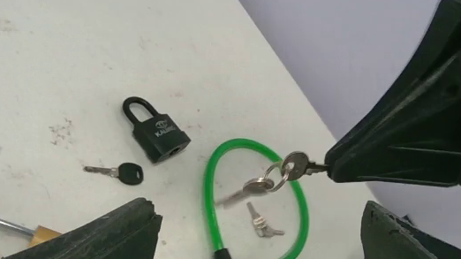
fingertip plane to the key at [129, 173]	17.7 cm
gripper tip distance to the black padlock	33.0 cm
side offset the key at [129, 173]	15.3 cm to the left
